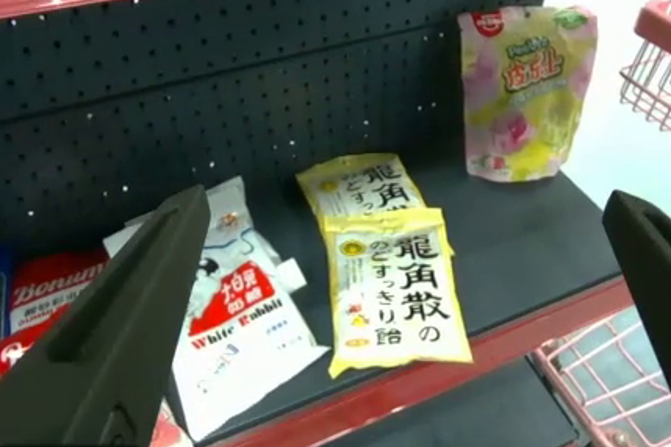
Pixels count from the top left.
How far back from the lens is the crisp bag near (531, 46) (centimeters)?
The camera is 58.6 centimeters from the crisp bag near (531, 46).
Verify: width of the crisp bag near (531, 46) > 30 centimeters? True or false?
false
